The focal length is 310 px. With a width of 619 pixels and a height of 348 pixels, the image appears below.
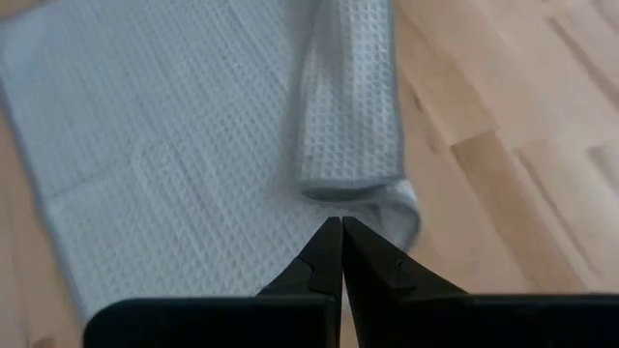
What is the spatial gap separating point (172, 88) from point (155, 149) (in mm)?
52

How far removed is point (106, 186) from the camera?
0.741 feet

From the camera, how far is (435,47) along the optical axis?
0.257 metres

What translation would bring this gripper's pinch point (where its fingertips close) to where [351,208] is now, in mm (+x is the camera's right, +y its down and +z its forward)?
(15, 3, 109)

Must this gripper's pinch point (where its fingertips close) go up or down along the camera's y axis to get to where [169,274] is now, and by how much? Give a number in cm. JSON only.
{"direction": "down", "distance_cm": 4.6}

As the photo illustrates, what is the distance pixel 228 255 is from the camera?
0.212 m

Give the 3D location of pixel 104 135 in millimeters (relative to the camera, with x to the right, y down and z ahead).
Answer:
(-159, -31, 239)

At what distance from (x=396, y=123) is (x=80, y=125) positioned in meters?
0.239

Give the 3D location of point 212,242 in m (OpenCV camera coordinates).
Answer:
(-0.069, 0.045, 0.215)

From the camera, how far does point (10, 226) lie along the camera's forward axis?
0.221m

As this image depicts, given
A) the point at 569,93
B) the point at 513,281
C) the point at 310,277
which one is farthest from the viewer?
the point at 569,93

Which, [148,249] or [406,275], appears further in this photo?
[148,249]

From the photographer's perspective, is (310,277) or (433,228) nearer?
(310,277)

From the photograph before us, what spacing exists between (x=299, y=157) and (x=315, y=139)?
0.056ft

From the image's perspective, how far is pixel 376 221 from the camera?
0.700 ft

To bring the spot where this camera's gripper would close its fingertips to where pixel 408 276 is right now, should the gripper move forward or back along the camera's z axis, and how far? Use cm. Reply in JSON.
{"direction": "back", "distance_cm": 4.4}

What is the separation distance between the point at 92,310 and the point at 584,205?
0.337 metres

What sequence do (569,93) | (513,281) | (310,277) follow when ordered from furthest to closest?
(569,93), (513,281), (310,277)

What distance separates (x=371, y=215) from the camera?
21.5 centimetres

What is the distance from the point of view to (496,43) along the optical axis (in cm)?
25.7

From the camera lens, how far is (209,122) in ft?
0.792

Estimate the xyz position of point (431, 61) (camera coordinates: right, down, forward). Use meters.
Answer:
(0.094, -0.092, 0.253)

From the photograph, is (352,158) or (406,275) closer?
(406,275)

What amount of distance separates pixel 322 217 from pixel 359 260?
0.456 feet

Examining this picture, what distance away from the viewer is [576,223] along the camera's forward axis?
213mm

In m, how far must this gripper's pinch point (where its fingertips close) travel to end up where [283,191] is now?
0.120

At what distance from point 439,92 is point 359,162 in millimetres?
90
